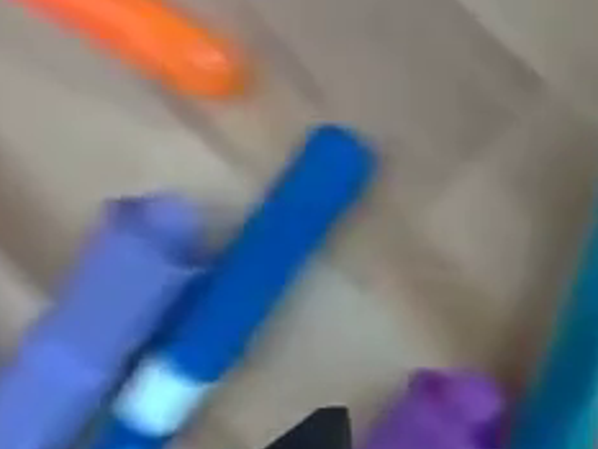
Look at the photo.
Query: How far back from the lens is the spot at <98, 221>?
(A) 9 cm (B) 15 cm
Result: (B)
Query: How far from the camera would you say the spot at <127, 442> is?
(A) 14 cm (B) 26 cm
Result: (A)
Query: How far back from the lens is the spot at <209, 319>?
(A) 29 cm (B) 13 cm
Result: (B)
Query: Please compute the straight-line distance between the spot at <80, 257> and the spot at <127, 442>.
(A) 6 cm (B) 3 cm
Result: (B)
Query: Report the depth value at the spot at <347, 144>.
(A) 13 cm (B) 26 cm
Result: (A)
